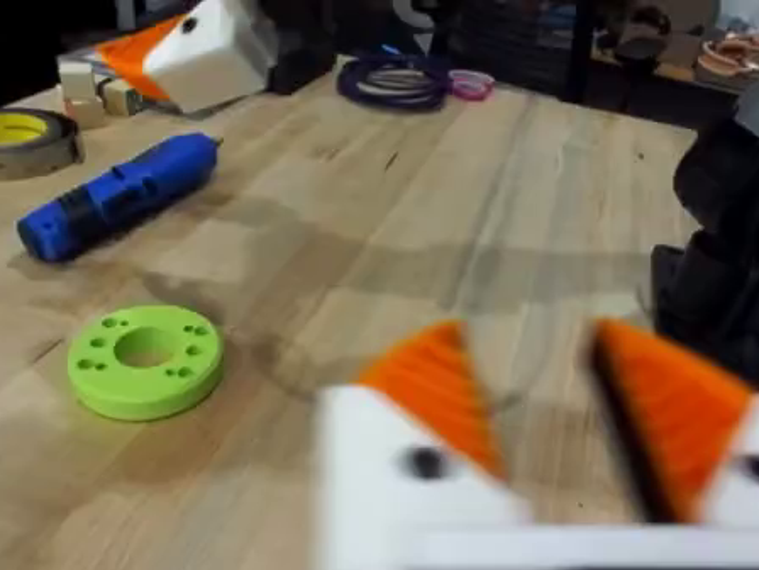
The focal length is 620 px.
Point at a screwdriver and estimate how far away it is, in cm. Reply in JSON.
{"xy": [117, 195], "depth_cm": 48.3}
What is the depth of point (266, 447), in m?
0.348
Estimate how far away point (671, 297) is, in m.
0.482
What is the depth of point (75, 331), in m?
0.406
